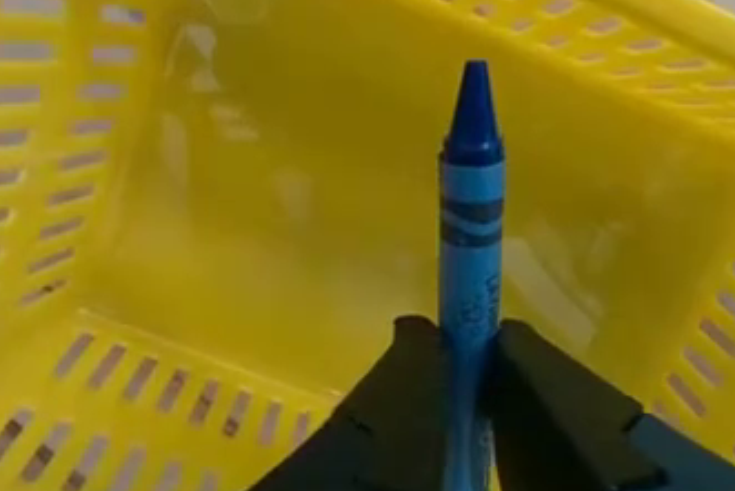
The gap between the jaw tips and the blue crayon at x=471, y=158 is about 33 millimeters.
